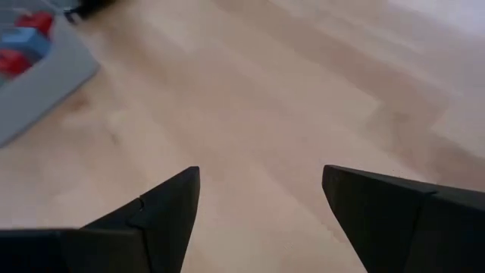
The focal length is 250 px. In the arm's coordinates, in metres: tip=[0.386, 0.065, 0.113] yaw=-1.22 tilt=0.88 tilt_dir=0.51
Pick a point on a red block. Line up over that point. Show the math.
Red block: pixel (14, 63)
Where the gripper would land: (280, 225)
Gap right in the image ≈ -0.328 m
Gap up in the image ≈ 0.200 m
Image right, in the arm's axes = (cos(yaw), sin(yaw)) = (cos(-1.22), sin(-1.22)) = (0.344, -0.939)
Image up, in the arm's axes = (-sin(yaw), cos(yaw)) = (0.939, 0.344)
Move = gap right × image right + gap up × image up = -0.328 × (0.344, -0.939) + 0.200 × (0.939, 0.344) = (0.075, 0.377) m
Target = tip + move = (0.386, 0.065) + (0.075, 0.377) = (0.461, 0.442) m
Length of the move = √(0.075² + 0.377²) = 0.384 m
Lined up before the move (within 0.02 m)? 0.384 ≥ 0.02, so no
